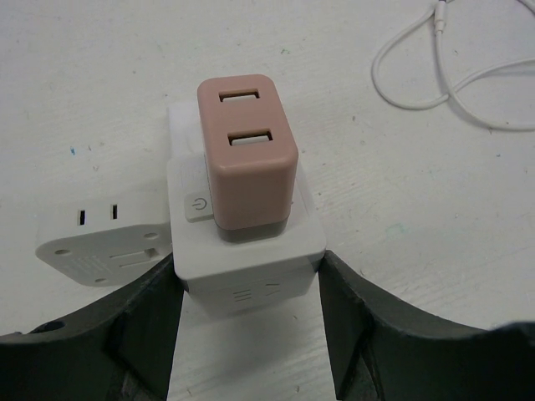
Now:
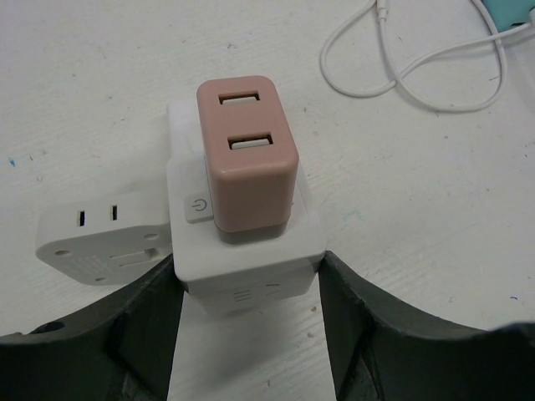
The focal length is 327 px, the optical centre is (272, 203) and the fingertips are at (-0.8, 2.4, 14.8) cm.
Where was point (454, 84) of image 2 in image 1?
[510, 101]
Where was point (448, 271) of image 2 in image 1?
[492, 294]
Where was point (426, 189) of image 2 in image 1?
[474, 207]
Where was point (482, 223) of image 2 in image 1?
[532, 248]
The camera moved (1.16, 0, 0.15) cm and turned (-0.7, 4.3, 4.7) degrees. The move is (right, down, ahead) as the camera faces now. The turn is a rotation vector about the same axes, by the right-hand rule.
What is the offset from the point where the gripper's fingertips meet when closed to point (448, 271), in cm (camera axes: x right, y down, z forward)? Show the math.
Match in image 1: (492, 294)
Lens distortion: small
Corrected for the turn = (492, 294) rotated by (0.7, -4.3, -4.7) degrees = (464, 269)
Parallax in x = 464 - 448 = 16 px
Pixels from centre = 464 - 272 = 192 px
Depth = (focal length × move right - pixels from centre × move ahead) / parallax = (327 × 1.16 - 192 × 0.15) / 16 = (379.32 - 28.8) / 16 = 350.52 / 16 = 21.9 cm
Right of the camera = (x - centre x) × depth / focal length = (448 - 272) × 21.9 / 327 = 11.8 cm
Down from the camera = (y - centre y) × depth / focal length = (271 - 203) × 21.9 / 327 = 4.6 cm
Offset = (right, down, depth) - fingertips = (11.8, 4.6, 21.9) - (-0.8, 2.4, 14.8) = (12.6, 2.2, 7.1) cm
Between the fingers? no
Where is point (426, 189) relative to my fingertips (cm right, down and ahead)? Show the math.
Match in image 1: (474, 207)
Lens distortion: small
Corrected for the turn = (474, 207) rotated by (0.7, -4.3, -4.7) degrees = (441, 188)
Parallax in x = 441 - 426 = 15 px
Pixels from centre = 441 - 272 = 169 px
Depth = (focal length × move right - pixels from centre × move ahead) / parallax = (327 × 1.16 - 169 × 0.15) / 15 = (379.32 - 25.35) / 15 = 353.97 / 15 = 23.6 cm
Right of the camera = (x - centre x) × depth / focal length = (426 - 272) × 23.6 / 327 = 11.1 cm
Down from the camera = (y - centre y) × depth / focal length = (189 - 203) × 23.6 / 327 = -1.0 cm
Offset = (right, down, depth) - fingertips = (11.1, -1.0, 23.6) - (-0.8, 2.4, 14.8) = (11.9, -3.4, 8.8) cm
Between the fingers? no
